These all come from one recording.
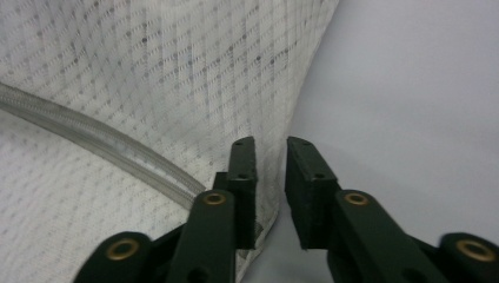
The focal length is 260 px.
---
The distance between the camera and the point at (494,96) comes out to 5 inches.
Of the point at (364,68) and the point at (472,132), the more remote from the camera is the point at (364,68).
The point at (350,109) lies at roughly 5 inches from the camera.
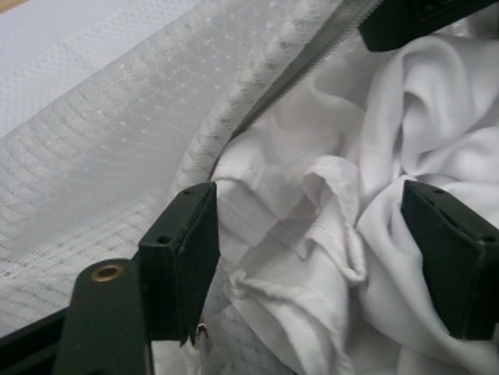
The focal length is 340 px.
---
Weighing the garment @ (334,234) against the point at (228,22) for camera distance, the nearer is the garment @ (334,234).
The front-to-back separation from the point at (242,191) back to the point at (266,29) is 6 inches.
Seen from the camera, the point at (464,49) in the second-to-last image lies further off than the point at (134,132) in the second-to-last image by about 1 inch.
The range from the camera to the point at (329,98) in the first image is 6 inches.
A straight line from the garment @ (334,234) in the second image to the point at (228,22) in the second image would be 9 inches long.
